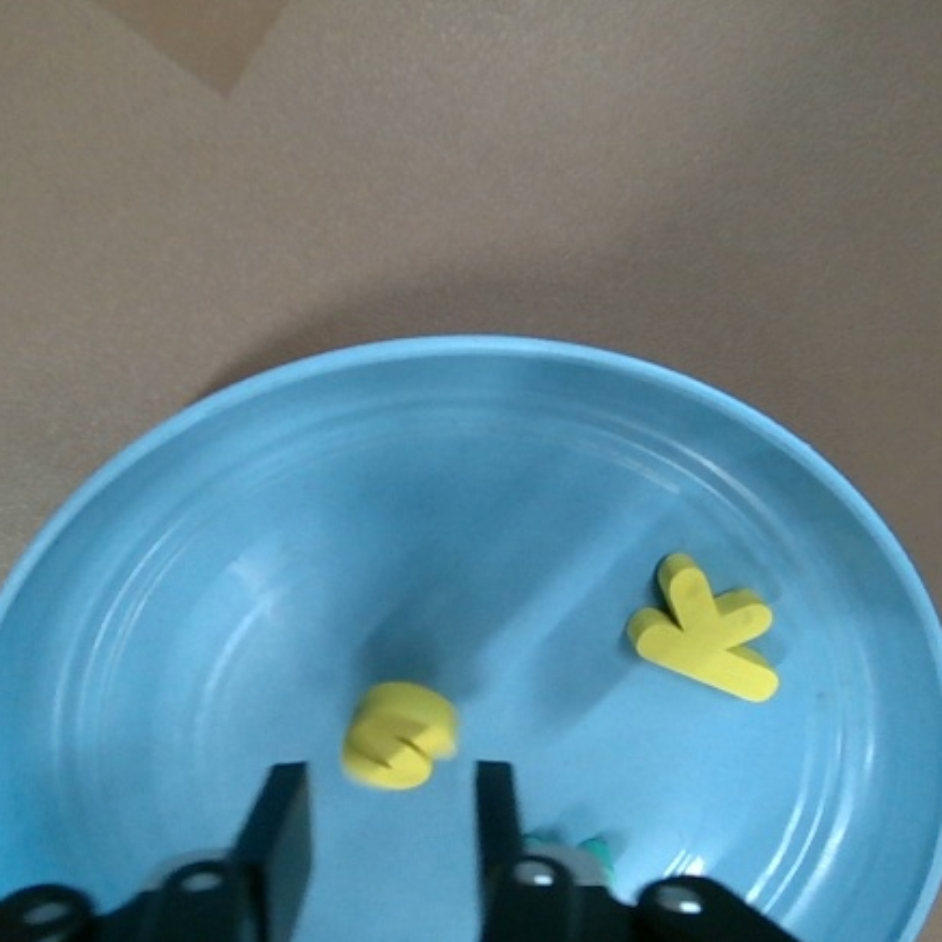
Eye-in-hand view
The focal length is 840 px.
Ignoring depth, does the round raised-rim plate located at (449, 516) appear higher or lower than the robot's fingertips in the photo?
higher
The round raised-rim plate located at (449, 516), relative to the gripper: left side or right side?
right
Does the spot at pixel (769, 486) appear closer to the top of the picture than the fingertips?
yes
